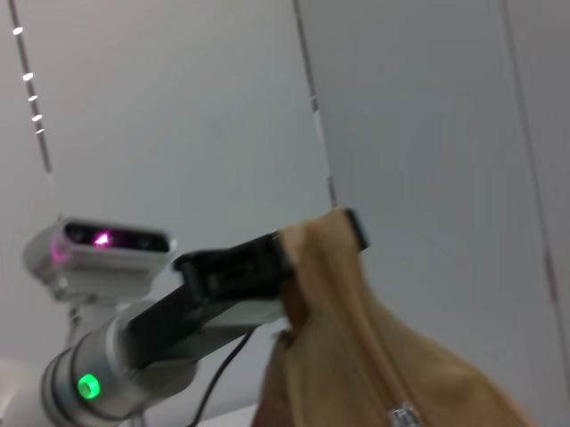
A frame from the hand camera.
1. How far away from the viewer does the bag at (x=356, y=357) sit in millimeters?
209 mm
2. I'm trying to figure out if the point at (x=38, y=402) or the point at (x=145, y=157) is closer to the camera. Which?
the point at (x=38, y=402)
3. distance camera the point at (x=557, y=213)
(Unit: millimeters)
544 mm
